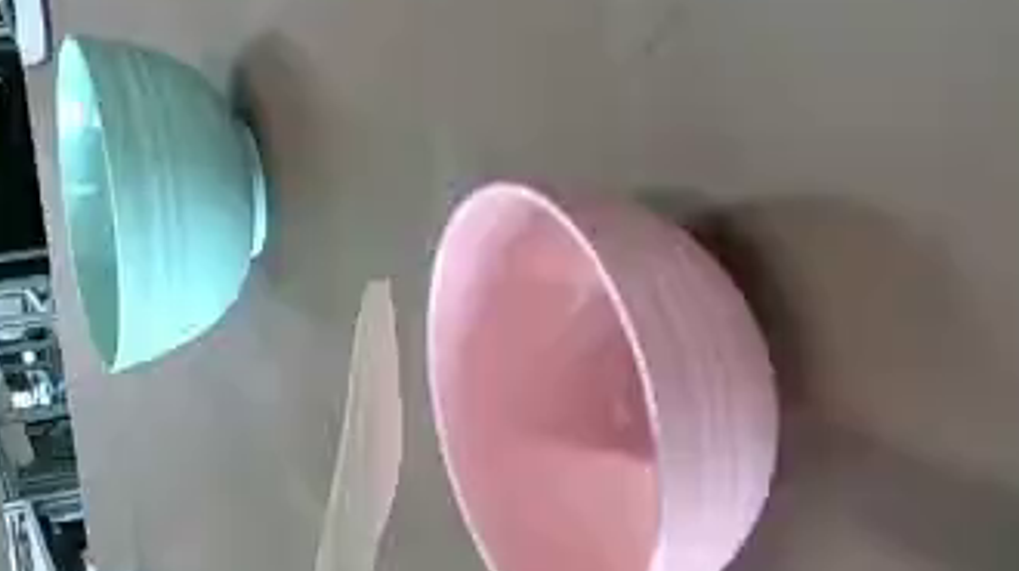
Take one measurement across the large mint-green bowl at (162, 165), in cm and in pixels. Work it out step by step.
Real size ~ 16.7 cm
Edges: (144, 50), (184, 344)
Size in pixels = sqrt((184 - 144)**2 + (344 - 50)**2) = 297 px
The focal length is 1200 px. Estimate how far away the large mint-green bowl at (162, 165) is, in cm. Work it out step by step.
Distance = focal length * real size / size in pixels = 1200 * 16.7 / 297 = 67.5 cm
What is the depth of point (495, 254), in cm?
34.2
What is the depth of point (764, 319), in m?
0.304
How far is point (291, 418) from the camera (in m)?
0.721
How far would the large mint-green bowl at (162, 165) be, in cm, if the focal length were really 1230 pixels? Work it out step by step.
Distance = focal length * real size / size in pixels = 1230 * 16.7 / 297 = 69.2 cm
